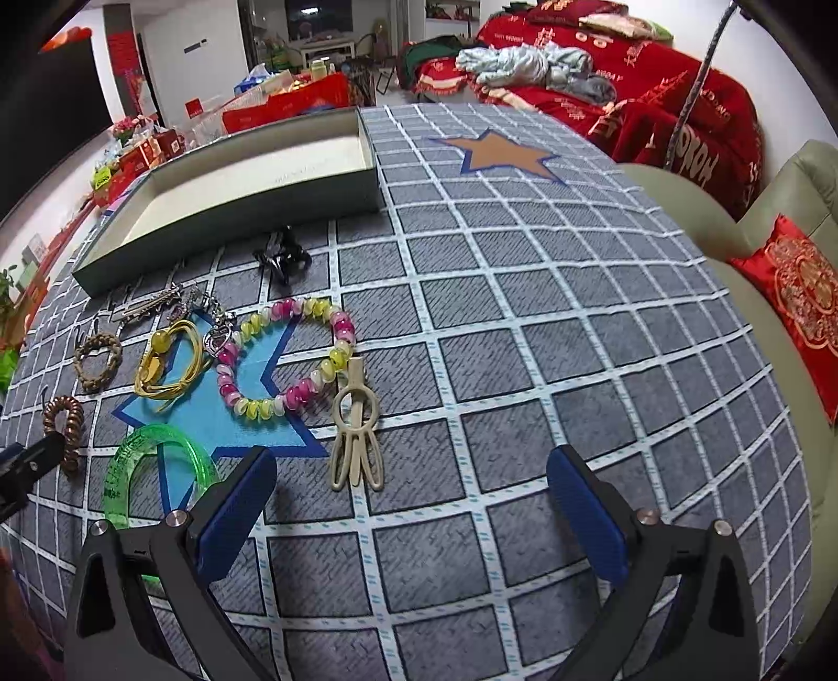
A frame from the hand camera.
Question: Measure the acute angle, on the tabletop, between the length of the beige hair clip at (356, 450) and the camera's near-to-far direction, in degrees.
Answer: 3

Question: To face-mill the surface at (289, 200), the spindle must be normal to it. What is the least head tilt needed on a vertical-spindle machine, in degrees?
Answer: 90

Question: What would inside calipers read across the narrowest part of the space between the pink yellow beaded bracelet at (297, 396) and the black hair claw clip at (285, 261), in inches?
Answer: 0.5

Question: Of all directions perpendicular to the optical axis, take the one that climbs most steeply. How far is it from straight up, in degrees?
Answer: 55

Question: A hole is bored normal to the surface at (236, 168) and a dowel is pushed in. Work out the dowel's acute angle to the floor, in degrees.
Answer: 89

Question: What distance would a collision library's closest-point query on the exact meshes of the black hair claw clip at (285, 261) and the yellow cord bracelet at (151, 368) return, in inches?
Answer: 2.1

